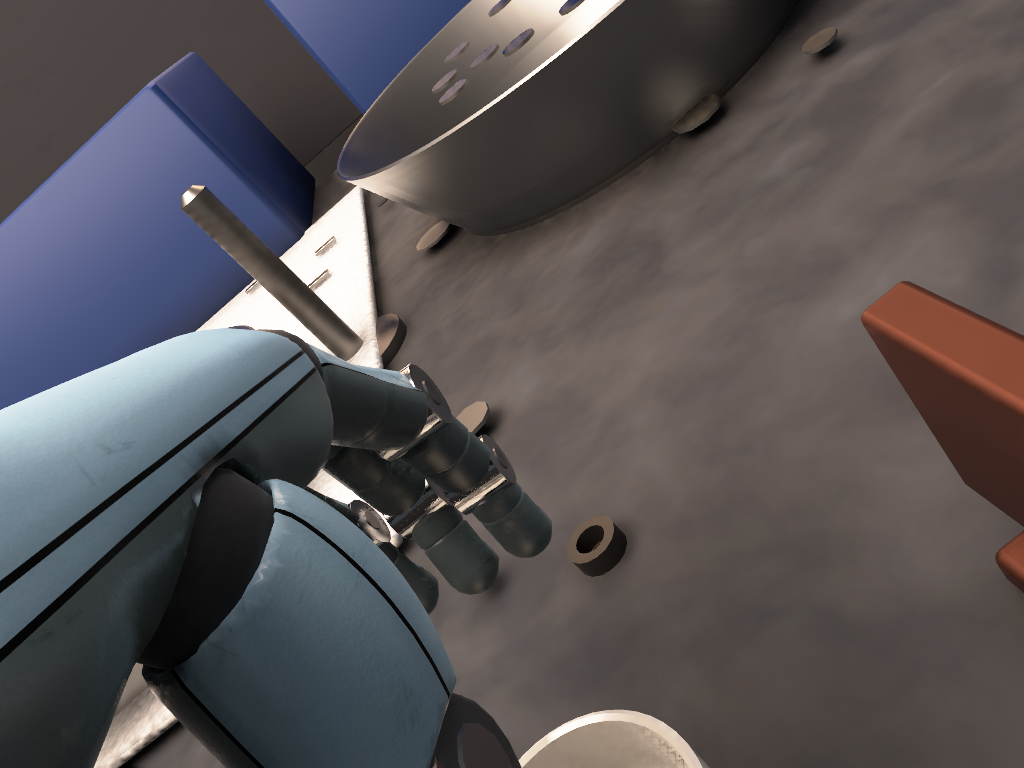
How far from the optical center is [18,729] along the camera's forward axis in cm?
6.3

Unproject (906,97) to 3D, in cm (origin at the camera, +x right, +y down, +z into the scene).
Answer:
(17.2, -12.5, 38.8)

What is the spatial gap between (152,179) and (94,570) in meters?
0.918

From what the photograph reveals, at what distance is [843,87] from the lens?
1.414 feet

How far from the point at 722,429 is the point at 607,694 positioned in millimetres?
102

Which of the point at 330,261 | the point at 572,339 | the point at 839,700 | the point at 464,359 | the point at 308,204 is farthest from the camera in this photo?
the point at 308,204

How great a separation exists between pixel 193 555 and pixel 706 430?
246 millimetres

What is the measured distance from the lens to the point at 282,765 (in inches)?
4.06

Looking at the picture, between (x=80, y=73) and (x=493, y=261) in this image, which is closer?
(x=493, y=261)

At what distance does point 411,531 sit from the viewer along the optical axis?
0.800 ft

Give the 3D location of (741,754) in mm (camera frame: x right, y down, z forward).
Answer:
(58, 94, 225)

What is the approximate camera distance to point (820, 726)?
21.6cm

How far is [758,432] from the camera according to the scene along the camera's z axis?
0.302 meters

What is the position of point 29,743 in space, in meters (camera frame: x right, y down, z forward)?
(-0.035, 0.026, 0.064)

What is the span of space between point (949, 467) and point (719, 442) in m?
0.083

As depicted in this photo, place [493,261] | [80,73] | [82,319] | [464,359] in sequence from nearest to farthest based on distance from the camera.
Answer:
[464,359]
[493,261]
[82,319]
[80,73]

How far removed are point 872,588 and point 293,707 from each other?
17.9 cm

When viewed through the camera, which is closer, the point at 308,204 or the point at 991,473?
the point at 991,473

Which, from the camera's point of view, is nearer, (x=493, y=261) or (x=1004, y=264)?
(x=1004, y=264)

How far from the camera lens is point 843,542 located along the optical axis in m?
0.249

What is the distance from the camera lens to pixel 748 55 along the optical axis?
0.515 metres

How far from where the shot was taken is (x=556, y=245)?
0.526m
